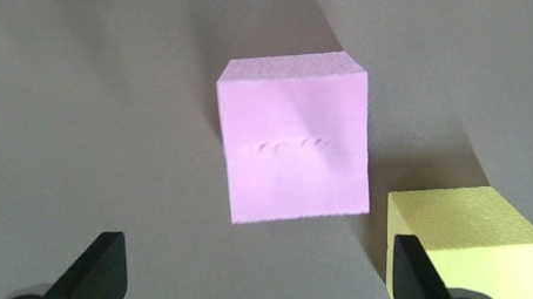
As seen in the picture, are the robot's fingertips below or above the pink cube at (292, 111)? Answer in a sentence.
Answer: In the picture, the robot's fingertips are below the pink cube at (292, 111).
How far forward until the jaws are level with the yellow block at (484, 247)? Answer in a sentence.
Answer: Along where the gripper points, the separation between its tips and the yellow block at (484, 247) is 3.6 centimetres.
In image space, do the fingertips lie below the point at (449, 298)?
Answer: No.
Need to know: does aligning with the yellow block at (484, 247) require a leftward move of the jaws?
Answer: No.
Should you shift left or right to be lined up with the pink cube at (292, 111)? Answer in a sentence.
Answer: With the gripper as reference, the pink cube at (292, 111) sits to the right.
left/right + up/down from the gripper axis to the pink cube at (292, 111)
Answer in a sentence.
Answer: In the tool frame, pointing the fingers straight at the pink cube at (292, 111) calls for a shift of 1.2 centimetres right and 5.1 centimetres up.
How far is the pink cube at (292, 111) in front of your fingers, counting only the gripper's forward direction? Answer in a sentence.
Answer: Ignoring sideways offset, the pink cube at (292, 111) is ahead of the fingertips along the gripper's pointing direction by 2.5 centimetres.
